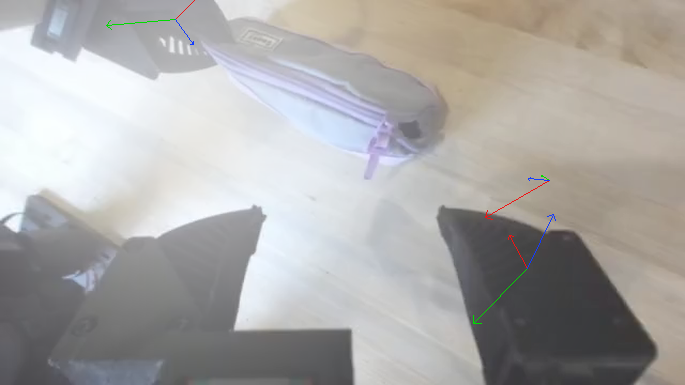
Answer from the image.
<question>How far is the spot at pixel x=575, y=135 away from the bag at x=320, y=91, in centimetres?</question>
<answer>21.0 centimetres</answer>
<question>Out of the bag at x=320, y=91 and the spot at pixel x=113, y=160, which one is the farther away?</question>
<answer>The spot at pixel x=113, y=160</answer>
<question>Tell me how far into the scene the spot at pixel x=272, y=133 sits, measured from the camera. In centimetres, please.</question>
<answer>41.4 centimetres</answer>
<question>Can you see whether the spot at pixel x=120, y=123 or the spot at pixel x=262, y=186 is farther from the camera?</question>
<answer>The spot at pixel x=120, y=123</answer>
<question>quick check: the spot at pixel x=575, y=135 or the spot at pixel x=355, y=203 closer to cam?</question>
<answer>The spot at pixel x=575, y=135</answer>
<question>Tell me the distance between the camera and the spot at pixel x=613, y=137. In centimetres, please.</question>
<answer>31.1 centimetres</answer>
